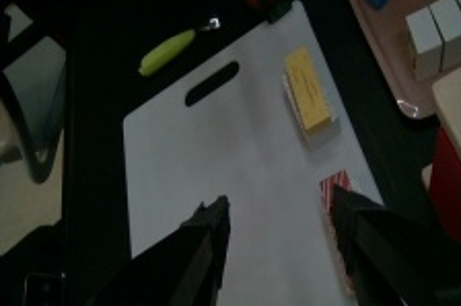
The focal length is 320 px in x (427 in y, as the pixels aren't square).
<question>Would you be wrong to say the yellow block at x=307, y=95 is in neither the centre nor the right of the picture? Return JSON.</question>
<answer>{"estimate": "yes"}</answer>
<question>The yellow block at x=307, y=95 would fall on which page of a book spread, left or right, if the image is printed mirrored? Return JSON.</question>
<answer>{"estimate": "left"}</answer>
